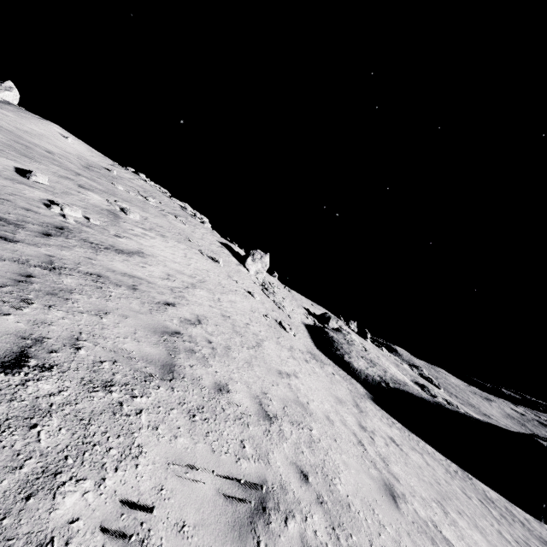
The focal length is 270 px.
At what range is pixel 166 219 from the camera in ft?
85.6

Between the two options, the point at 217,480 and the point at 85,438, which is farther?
the point at 217,480

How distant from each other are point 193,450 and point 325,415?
221 inches

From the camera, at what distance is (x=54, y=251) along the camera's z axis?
7082 mm

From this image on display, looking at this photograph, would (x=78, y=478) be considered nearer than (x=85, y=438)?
Yes

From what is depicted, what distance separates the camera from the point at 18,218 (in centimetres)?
805

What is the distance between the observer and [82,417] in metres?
2.80

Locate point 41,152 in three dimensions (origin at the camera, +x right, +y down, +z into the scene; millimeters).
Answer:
(-15709, -8187, 18516)

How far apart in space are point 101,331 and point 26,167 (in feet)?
46.8

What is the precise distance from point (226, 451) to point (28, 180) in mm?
14734

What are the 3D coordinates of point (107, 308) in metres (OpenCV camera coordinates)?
(-3.36, 0.72, 5.52)

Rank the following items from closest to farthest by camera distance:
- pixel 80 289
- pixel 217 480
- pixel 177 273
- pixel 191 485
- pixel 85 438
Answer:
pixel 85 438, pixel 191 485, pixel 217 480, pixel 80 289, pixel 177 273

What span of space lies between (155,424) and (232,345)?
522cm

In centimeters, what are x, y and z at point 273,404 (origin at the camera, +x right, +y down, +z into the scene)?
(1, 298, 621)

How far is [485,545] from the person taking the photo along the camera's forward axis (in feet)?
21.4

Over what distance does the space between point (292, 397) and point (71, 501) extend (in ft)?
20.0

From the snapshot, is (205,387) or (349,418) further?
(349,418)

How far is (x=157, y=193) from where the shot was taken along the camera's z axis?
35.9 metres

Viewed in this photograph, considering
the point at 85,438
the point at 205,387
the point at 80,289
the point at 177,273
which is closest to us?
the point at 85,438

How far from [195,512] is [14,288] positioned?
13.9 ft

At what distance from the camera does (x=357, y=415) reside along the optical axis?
11.0 m

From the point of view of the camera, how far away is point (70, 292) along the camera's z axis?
5277 mm

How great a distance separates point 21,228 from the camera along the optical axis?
7477mm
